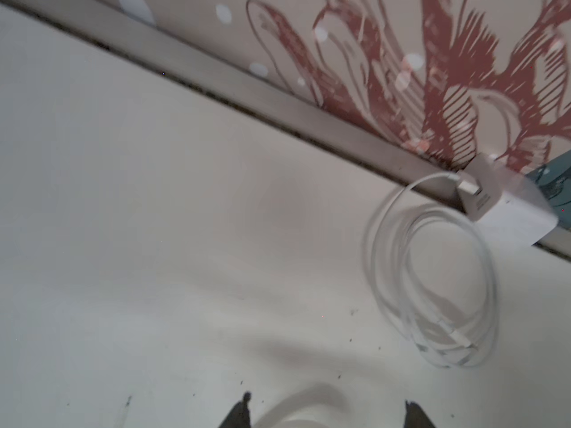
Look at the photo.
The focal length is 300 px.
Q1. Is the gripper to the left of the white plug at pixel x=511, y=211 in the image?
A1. Yes

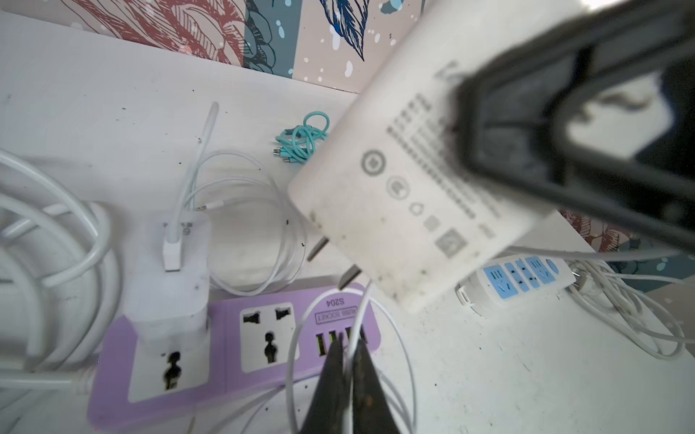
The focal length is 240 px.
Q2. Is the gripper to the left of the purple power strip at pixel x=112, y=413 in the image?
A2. No

